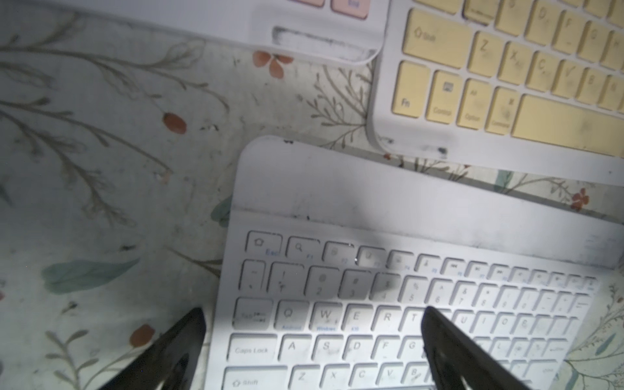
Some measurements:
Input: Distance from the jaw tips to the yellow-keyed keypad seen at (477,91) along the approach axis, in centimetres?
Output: 4.3
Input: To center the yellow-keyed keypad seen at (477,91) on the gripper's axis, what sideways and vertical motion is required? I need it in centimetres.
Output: right 7.4, up 8.3
